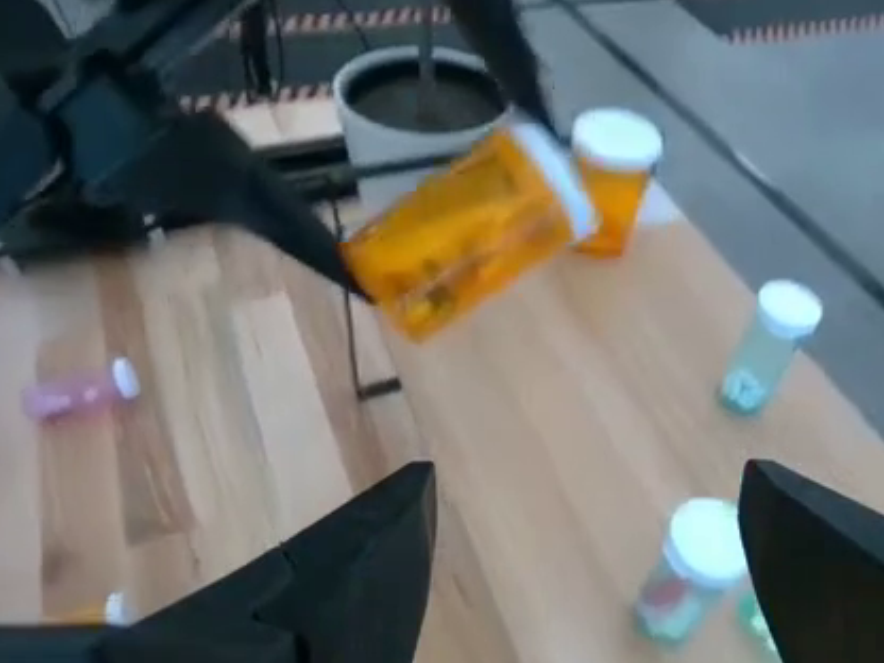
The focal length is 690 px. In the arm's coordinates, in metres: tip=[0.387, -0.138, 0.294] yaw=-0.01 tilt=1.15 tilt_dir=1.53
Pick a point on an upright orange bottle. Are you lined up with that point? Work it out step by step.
Upright orange bottle: pixel (615, 179)
Going straight down, the gripper lands: below the picture
Gap right in the picture ≈ 0.040 m
Gap up in the picture ≈ 0.249 m
Picture right, in the arm's axes = (cos(yaw), sin(yaw)) = (cos(-0.01), sin(-0.01)) = (1.000, -0.010)
Picture up, in the arm's axes = (-sin(yaw), cos(yaw)) = (0.010, 1.000)
Move = gap right × picture right + gap up × picture up = 0.040 × (1.000, -0.010) + 0.249 × (0.010, 1.000) = (0.042, 0.249) m
Goal = tip + move = (0.387, -0.138) + (0.042, 0.249) = (0.429, 0.111) m
Length of the move = √(0.042² + 0.249²) = 0.253 m
Lined up (within 0.02 m)? 0.253 ≥ 0.02, so no
